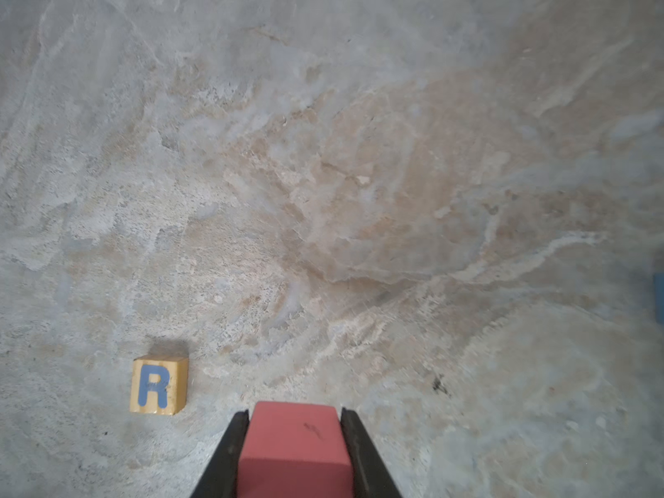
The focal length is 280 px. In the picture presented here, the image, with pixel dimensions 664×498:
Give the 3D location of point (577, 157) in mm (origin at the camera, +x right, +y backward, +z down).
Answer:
(153, -205, -53)

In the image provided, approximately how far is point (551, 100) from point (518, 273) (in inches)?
4.30

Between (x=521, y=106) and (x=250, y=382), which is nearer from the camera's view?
(x=250, y=382)

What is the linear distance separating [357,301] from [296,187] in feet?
0.273

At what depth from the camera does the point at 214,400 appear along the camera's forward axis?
0.169 m

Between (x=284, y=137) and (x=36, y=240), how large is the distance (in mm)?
193

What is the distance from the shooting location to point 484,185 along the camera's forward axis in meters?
0.199

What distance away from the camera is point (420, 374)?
178 mm

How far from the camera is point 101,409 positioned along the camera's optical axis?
163 millimetres

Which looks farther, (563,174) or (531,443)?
(563,174)

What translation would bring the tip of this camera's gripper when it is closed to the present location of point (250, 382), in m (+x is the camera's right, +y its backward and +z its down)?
(-0.040, -0.082, 0.025)

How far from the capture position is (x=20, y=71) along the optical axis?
196 millimetres

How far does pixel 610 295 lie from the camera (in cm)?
19.2

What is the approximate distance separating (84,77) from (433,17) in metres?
0.258

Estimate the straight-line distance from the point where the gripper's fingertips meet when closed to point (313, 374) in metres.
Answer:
0.087

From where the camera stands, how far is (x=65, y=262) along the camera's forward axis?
0.577ft

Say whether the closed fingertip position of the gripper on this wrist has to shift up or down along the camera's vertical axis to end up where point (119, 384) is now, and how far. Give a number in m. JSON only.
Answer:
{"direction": "down", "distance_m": 0.029}

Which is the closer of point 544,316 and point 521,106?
point 544,316

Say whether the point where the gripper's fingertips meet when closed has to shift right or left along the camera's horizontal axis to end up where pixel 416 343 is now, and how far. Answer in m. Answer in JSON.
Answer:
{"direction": "right", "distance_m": 0.065}

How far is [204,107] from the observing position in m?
0.198

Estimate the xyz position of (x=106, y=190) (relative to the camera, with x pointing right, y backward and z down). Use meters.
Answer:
(-0.164, -0.185, -0.040)

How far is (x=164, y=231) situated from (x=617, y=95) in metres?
0.308

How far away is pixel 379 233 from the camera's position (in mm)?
190

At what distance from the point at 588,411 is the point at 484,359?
2.50 inches

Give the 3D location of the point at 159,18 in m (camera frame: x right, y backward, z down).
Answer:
(-0.132, -0.207, -0.163)
